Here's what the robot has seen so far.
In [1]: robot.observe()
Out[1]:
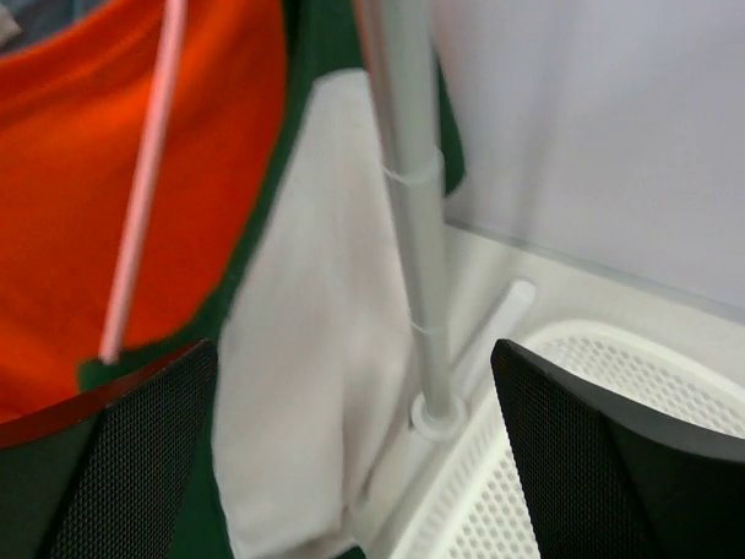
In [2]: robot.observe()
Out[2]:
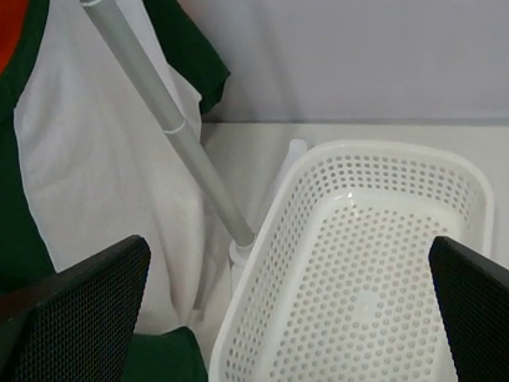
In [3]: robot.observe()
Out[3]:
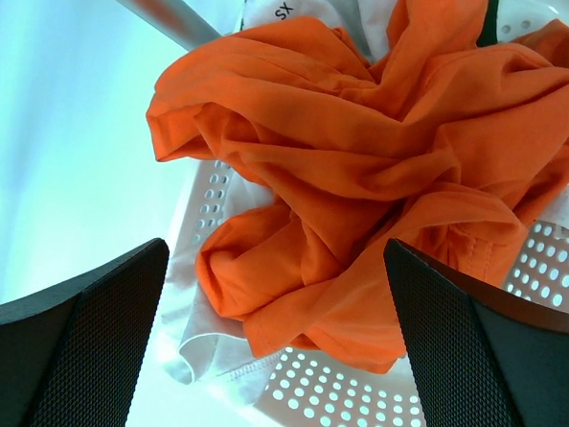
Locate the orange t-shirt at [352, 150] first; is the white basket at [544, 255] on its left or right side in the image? right
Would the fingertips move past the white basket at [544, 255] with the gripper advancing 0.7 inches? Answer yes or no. no
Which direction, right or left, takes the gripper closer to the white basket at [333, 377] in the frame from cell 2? right
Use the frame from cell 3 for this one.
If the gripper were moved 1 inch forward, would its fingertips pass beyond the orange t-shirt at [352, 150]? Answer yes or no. no
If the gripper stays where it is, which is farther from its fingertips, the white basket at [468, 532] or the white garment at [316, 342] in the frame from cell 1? white basket
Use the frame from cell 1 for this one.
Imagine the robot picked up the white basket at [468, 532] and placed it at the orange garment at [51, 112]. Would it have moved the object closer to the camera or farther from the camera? closer
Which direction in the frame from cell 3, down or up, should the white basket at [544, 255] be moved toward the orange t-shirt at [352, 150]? up
